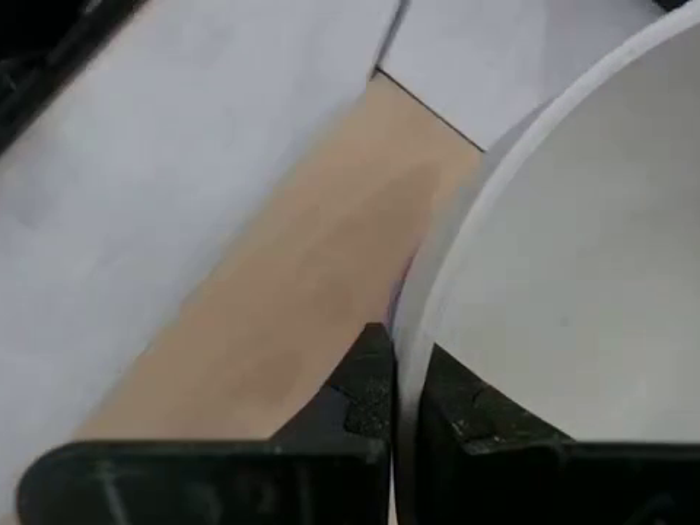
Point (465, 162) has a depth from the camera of 299 millimeters.
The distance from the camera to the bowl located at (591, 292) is 131 millimeters.
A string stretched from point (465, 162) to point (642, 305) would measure 179 millimeters.
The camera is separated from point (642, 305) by 137 millimeters.
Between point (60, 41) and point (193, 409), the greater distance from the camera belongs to point (60, 41).
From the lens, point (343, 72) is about 344 millimeters away.
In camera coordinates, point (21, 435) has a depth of 265 millimeters.
